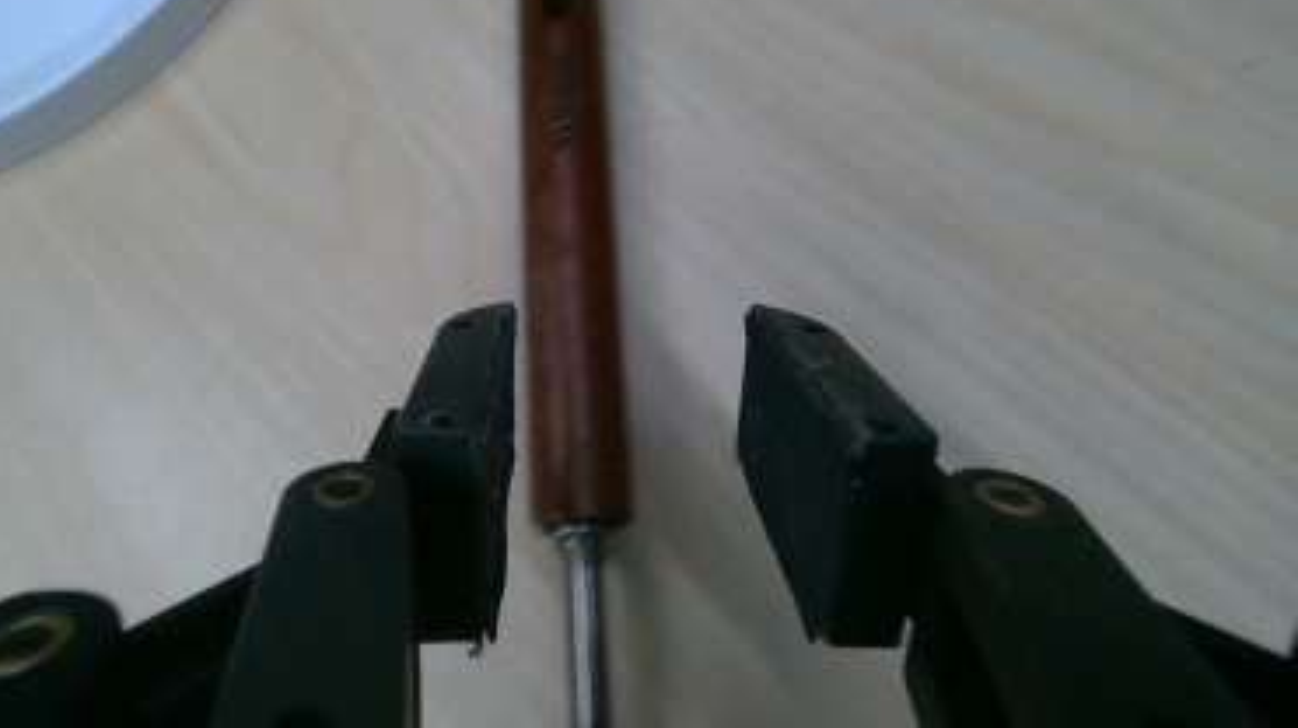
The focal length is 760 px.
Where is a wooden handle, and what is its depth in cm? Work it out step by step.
Position in the image: (568, 239)
Opposite edges: (525, 228), (612, 224)
Span in pixels = sqrt((612 - 525)**2 + (228 - 224)**2) = 87 px
True span ~ 1.6 cm
Distance = focal length * true span / span in pixels = 760 * 1.6 / 87 = 14.0 cm
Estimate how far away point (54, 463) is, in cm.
15.3
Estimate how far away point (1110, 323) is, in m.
0.14
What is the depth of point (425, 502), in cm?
7.3
